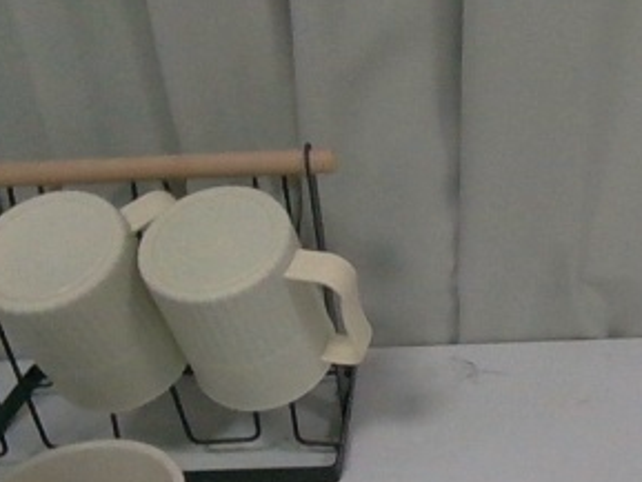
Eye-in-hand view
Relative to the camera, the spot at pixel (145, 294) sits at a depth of 17.9 inches.
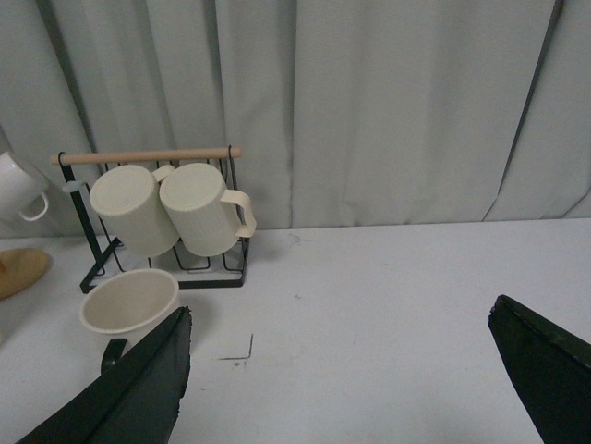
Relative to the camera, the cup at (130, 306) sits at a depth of 16.3 inches.
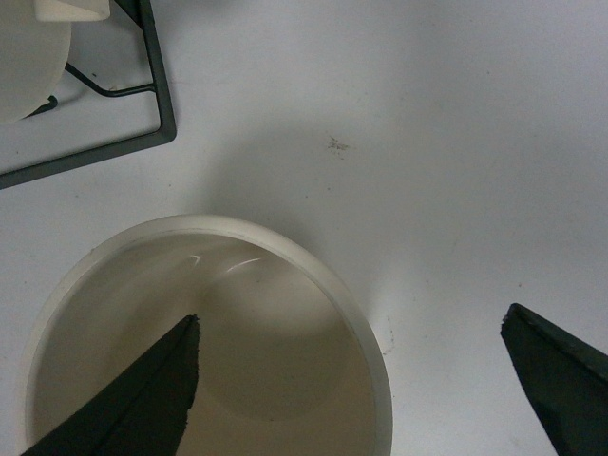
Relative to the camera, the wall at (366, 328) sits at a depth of 3.6 inches.
